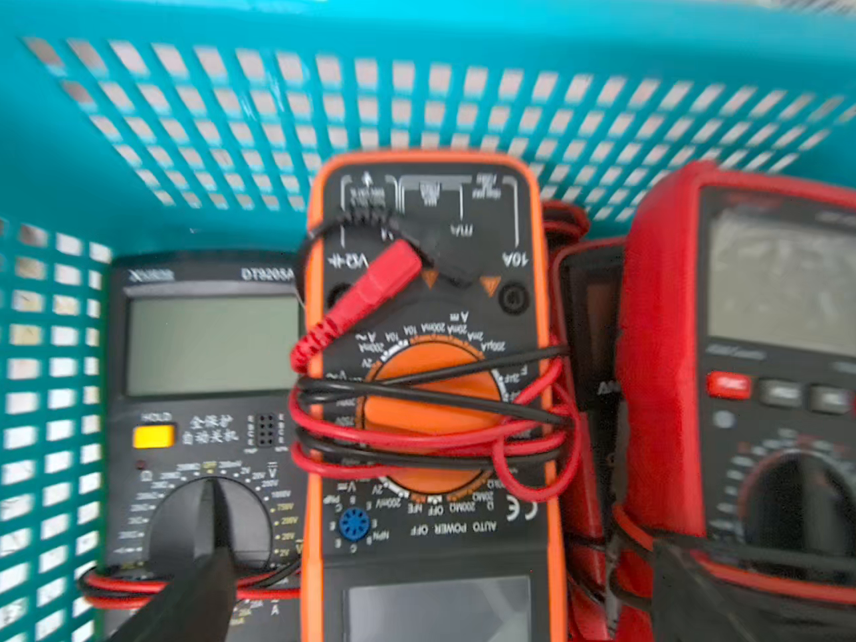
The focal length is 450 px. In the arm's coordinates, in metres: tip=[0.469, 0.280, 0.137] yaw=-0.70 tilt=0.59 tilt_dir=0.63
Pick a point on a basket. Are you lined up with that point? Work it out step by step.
Basket: pixel (8, 7)
Spot straight below the gripper: (415, 517)
Error right in the image ~ -0.105 m
Error up in the image ~ 0.121 m
Image right, in the arm's axes = (cos(yaw), sin(yaw)) = (cos(-0.70), sin(-0.70)) = (0.765, -0.644)
Image up, in the arm's axes = (-sin(yaw), cos(yaw)) = (0.644, 0.765)
Move = error right * image right + error up * image up = -0.105 * (0.765, -0.644) + 0.121 * (0.644, 0.765) = (-0.002, 0.160) m
Target = tip + move = (0.469, 0.280) + (-0.002, 0.160) = (0.467, 0.440) m
Length of the move = sqrt((-0.002)**2 + 0.160**2) = 0.160 m
Lined up (within 0.02 m)? 0.160 >= 0.02, so no
